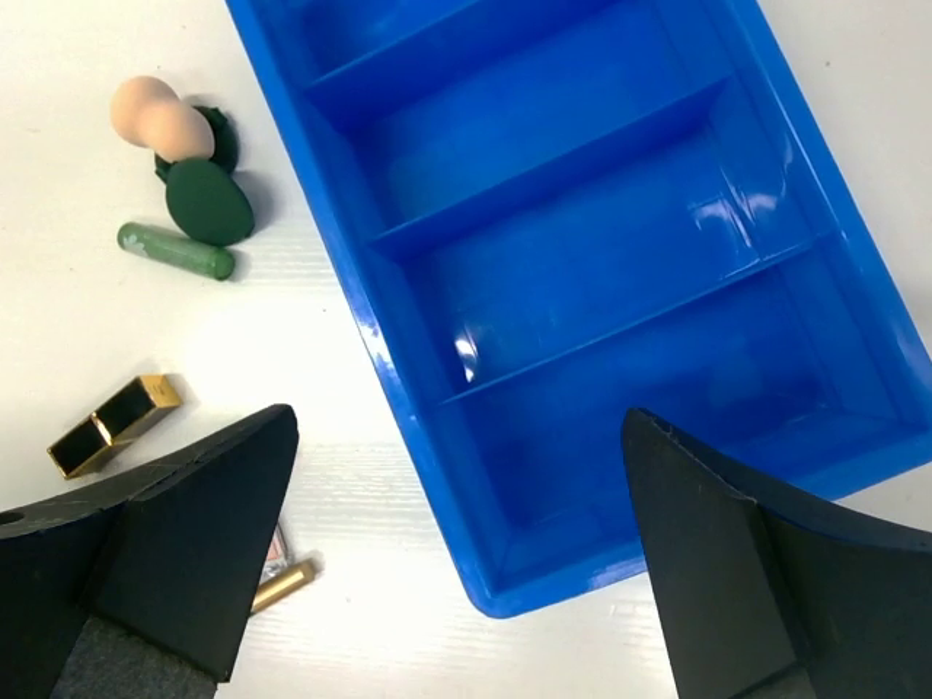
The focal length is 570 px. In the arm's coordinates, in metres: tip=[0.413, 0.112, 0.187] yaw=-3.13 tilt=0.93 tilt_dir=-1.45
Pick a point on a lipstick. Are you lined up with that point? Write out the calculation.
Lipstick: at (111, 425)
Spot straight below the gripper: (517, 396)
Gap right in the image ~ -0.233 m
Gap up in the image ~ -0.017 m
Image right, in the arm's axes = (cos(yaw), sin(yaw)) = (cos(-3.13), sin(-3.13)) = (-1.000, -0.012)
Image up, in the arm's axes = (-sin(yaw), cos(yaw)) = (0.012, -1.000)
Move = gap right * image right + gap up * image up = -0.233 * (-1.000, -0.012) + (-0.017) * (0.012, -1.000) = (0.233, 0.020) m
New position = tip + move = (0.413, 0.112) + (0.233, 0.020) = (0.646, 0.132) m
Length of the move = sqrt(0.233**2 + 0.020**2) = 0.234 m
Lined up (within 0.02 m)? 0.234 >= 0.02, so no
